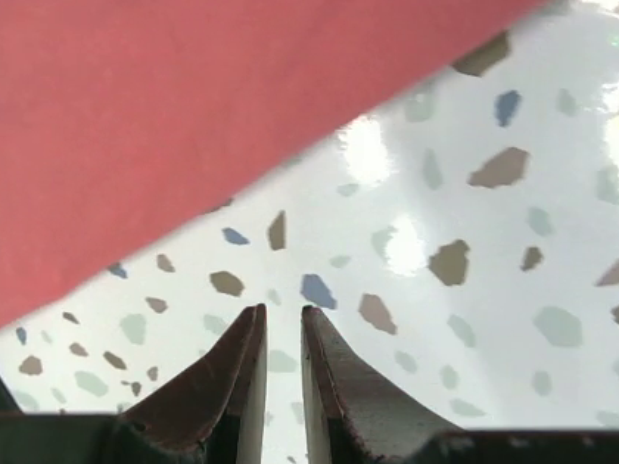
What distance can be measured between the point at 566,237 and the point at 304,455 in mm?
165

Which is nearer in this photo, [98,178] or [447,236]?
[447,236]

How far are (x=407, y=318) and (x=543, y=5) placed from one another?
123mm

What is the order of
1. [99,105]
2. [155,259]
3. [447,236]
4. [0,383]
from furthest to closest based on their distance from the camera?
[0,383] → [155,259] → [99,105] → [447,236]

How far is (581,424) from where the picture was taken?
23.2 centimetres

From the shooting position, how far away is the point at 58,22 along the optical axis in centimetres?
22.9

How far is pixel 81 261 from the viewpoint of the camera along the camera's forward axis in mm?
277

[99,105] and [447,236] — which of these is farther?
[99,105]

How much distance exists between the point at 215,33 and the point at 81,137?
0.265 ft

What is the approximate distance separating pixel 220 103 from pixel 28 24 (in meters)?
0.089

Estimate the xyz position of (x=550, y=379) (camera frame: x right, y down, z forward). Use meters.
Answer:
(0.094, 0.058, 0.228)

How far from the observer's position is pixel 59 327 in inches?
11.91

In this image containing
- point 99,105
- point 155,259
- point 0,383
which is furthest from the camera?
point 0,383

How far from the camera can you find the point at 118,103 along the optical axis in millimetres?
236

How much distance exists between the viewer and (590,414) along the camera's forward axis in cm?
22.9

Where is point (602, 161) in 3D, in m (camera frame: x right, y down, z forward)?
(0.095, -0.023, 0.191)

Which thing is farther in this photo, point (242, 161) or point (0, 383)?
point (0, 383)

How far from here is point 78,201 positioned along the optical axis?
0.263m

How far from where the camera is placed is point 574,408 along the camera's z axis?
0.756 ft

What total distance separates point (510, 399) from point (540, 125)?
113 mm

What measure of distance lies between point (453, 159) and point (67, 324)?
21.5 centimetres

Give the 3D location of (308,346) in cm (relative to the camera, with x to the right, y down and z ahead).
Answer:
(0.0, 2.3, 11.8)

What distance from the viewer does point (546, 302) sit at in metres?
0.216
